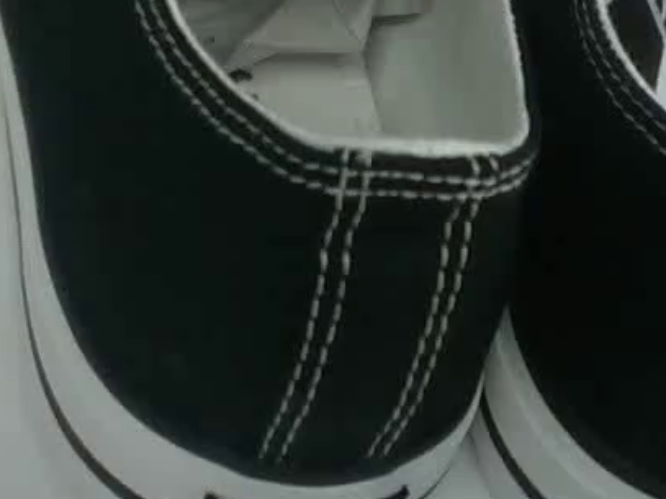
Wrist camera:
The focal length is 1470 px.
How far from the camera would you say point (x=337, y=454) is? In inches, please. A rough figure will do. Answer in JSON. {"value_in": 8}
Compute the depth of point (x=298, y=154) in camera coordinates. In inches, please. A rough figure will do. Answer in JSON. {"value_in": 7}
What depth does the camera see point (x=149, y=112) at? In inches, please. A rough figure will do. Answer in JSON. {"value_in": 7}
Now find how far point (x=298, y=154) is from point (x=337, y=454). In inches, please. A rough figure will do. Answer in JSON. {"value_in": 2}
Which has more distance from the camera: point (x=398, y=285) or point (x=0, y=164)? Answer in JSON. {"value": "point (x=0, y=164)"}
